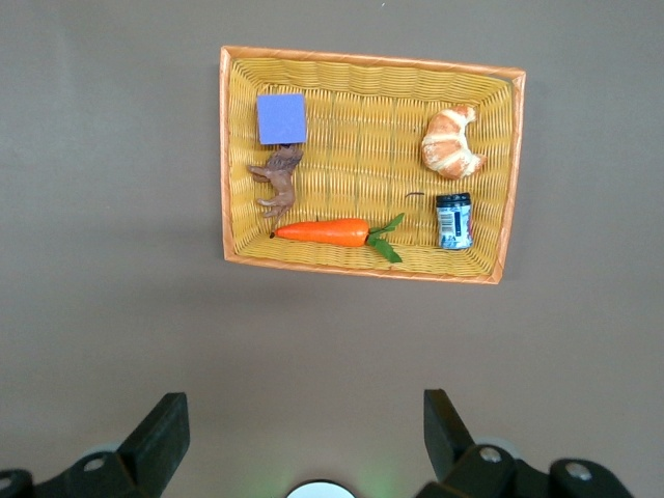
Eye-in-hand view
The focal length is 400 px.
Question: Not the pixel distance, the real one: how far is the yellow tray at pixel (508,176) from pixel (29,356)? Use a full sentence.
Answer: The distance separating the yellow tray at pixel (508,176) and pixel (29,356) is roughly 798 mm.

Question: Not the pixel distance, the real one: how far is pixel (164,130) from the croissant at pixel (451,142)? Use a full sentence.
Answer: The distance separating pixel (164,130) and the croissant at pixel (451,142) is roughly 413 mm.

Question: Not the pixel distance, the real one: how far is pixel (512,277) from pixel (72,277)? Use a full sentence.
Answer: The distance separating pixel (512,277) and pixel (72,277) is roughly 692 mm.

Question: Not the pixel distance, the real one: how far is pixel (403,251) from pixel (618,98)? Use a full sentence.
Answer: The distance separating pixel (403,251) and pixel (618,98) is roughly 377 mm.

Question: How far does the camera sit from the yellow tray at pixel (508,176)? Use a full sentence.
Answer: From the lens, the yellow tray at pixel (508,176) is about 542 mm away.

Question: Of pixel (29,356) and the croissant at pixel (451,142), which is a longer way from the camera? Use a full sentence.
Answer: As for pixel (29,356) and the croissant at pixel (451,142), the farther away is pixel (29,356).

